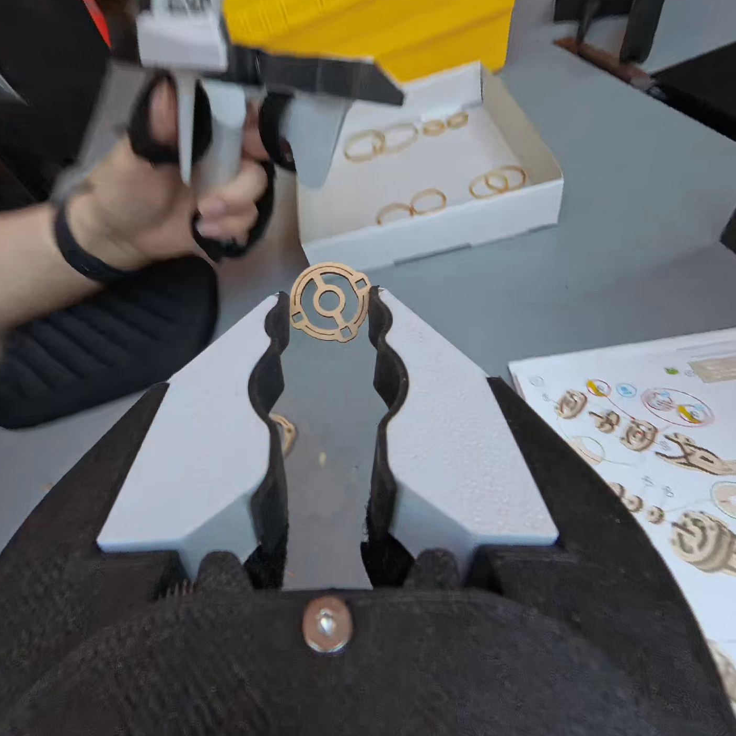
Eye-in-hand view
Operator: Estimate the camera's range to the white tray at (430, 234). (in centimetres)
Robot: 27.4
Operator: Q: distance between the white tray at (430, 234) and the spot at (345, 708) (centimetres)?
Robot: 26.3
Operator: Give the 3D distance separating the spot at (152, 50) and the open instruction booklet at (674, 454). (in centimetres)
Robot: 25.8
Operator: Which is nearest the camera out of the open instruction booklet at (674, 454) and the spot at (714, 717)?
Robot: spot at (714, 717)
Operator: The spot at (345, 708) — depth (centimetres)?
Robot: 4.7
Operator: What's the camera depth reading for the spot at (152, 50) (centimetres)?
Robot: 13.8
